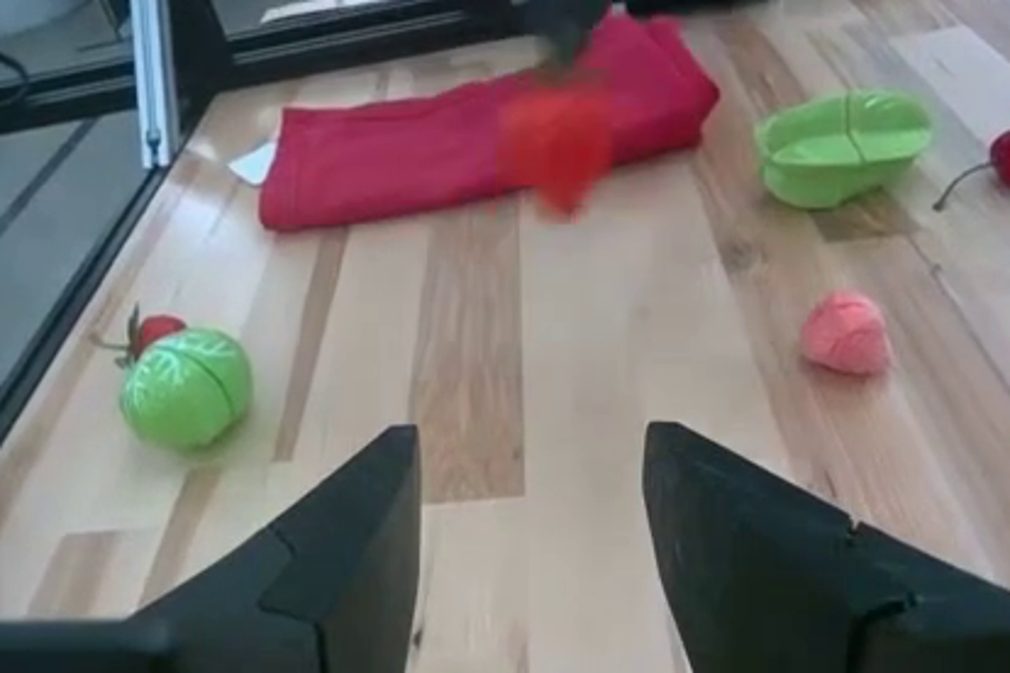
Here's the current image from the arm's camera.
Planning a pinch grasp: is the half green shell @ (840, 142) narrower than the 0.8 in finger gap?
No
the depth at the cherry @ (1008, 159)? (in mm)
333 mm or so.
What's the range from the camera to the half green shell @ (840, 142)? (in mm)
Depth: 335 mm.
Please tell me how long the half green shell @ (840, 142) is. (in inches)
2.9 in, roughly.
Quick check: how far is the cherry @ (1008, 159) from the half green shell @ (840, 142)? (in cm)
Around 7.2 cm, point to point.
